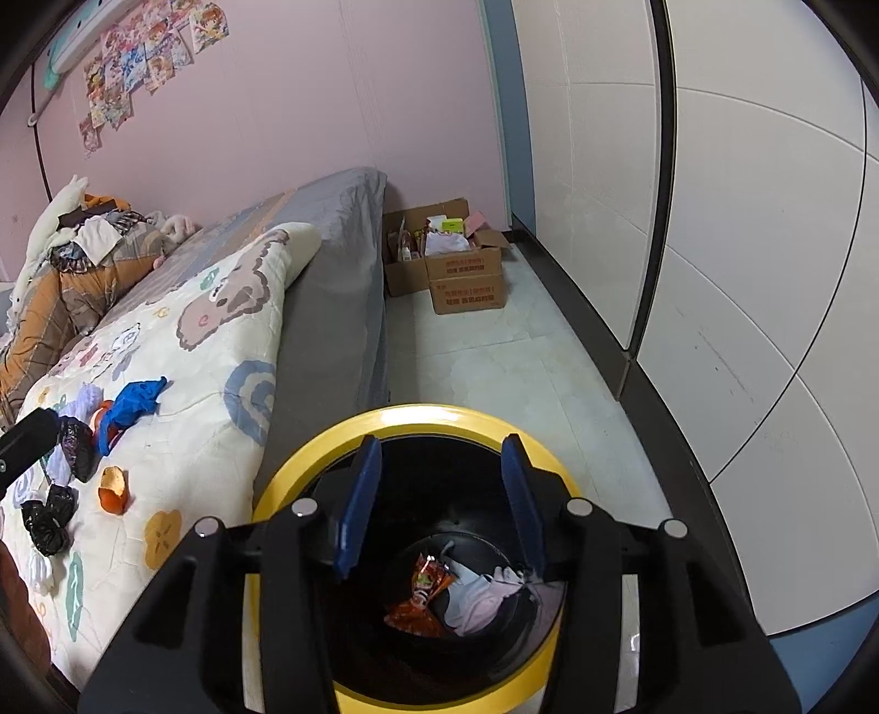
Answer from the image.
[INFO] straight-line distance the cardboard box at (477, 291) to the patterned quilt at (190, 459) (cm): 116
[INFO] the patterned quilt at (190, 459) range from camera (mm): 227
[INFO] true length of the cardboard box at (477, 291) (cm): 29
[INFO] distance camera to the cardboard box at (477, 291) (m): 1.27
